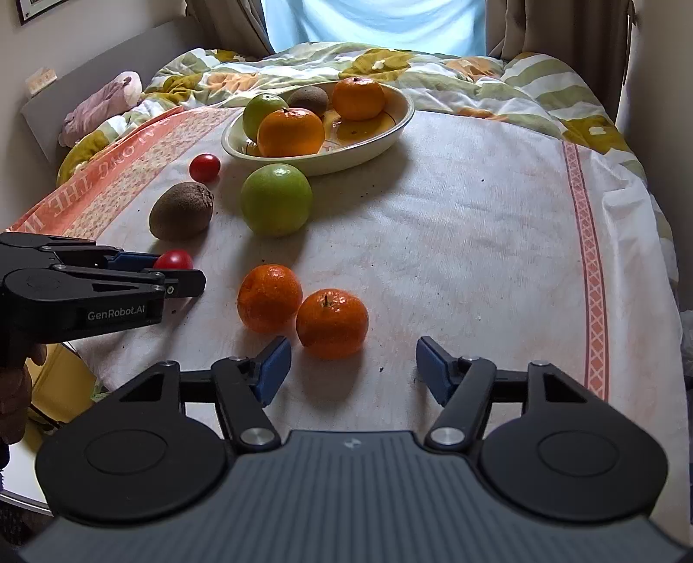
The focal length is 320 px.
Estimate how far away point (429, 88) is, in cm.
75.6
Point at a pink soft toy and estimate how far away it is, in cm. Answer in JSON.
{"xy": [119, 96], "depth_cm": 88.0}
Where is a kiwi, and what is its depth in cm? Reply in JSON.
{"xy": [181, 214], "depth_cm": 22.8}
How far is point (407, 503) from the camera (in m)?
0.04
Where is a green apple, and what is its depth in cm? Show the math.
Location: (275, 194)
Edges: (276, 163), (276, 236)
Size in the image = 236 - 163 = 73 px
Actual size ≈ 5.2 cm
Depth = focal length · actual size / size in the image = 320 · 5.2 / 73 = 22.8 cm
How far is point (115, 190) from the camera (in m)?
0.35
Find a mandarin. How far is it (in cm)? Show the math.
Location: (270, 294)
Edges: (270, 264), (270, 331)
Size in the image = 331 - 264 = 67 px
Actual size ≈ 3.7 cm
Depth = focal length · actual size / size in the image = 320 · 3.7 / 67 = 17.7 cm
